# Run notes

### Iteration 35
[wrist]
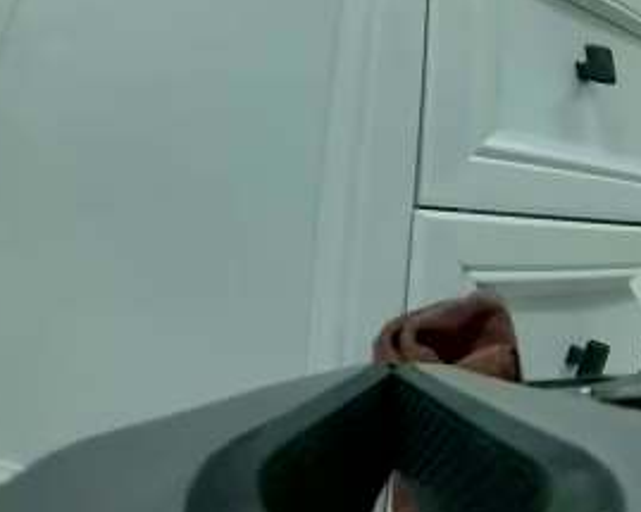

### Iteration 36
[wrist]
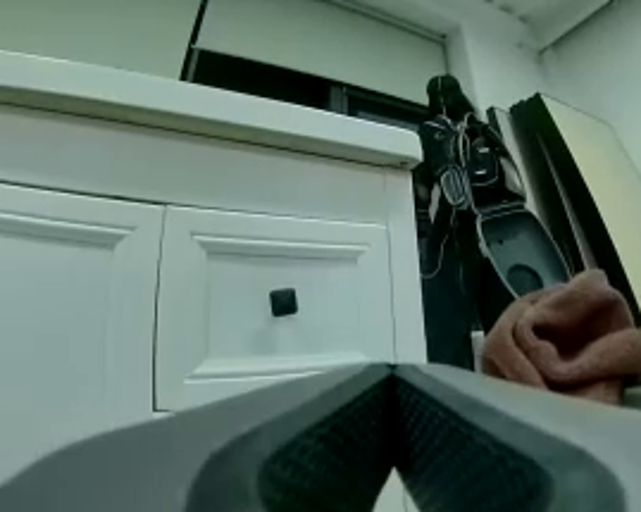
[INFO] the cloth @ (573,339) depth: 12.3cm
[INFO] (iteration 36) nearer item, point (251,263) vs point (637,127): point (251,263)
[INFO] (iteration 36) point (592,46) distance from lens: 196.6cm
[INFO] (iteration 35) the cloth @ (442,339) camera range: 16.0cm
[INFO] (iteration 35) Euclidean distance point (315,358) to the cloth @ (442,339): 7.0cm
